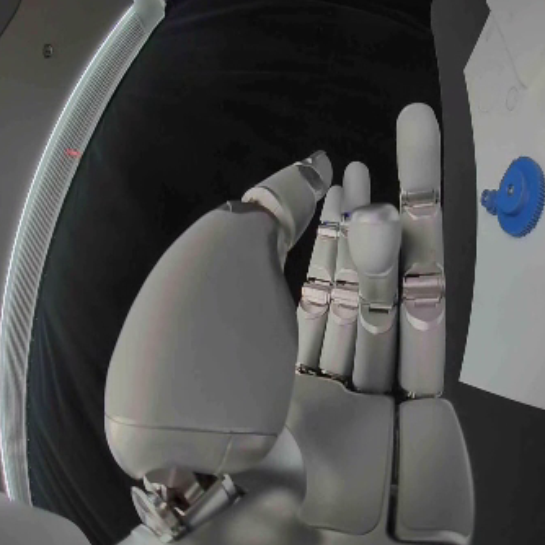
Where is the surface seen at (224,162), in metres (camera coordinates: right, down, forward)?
(-0.158, -0.285, 0.672)

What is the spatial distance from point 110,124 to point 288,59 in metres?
1.047

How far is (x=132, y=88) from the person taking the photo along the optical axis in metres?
0.978

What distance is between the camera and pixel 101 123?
3.296ft

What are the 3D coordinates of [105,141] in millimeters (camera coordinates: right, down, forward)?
(-944, -561, 936)

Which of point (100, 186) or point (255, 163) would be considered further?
point (100, 186)

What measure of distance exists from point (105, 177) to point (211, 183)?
0.663 metres

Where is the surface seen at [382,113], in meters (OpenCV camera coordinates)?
(0.334, -0.379, 0.546)

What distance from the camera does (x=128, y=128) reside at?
888 millimetres

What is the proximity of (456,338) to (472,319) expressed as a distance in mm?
42

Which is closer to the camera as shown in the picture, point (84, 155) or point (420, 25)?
point (420, 25)

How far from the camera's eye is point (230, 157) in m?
0.669

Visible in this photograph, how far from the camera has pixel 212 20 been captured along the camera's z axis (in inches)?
36.29

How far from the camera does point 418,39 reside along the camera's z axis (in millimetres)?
528

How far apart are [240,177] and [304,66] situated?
426mm

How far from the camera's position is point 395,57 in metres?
0.549

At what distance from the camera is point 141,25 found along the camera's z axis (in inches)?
43.13

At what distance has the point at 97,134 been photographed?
993 mm

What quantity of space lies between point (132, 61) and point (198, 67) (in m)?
0.834

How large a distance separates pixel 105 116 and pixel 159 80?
466mm

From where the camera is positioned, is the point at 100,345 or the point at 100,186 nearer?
the point at 100,345
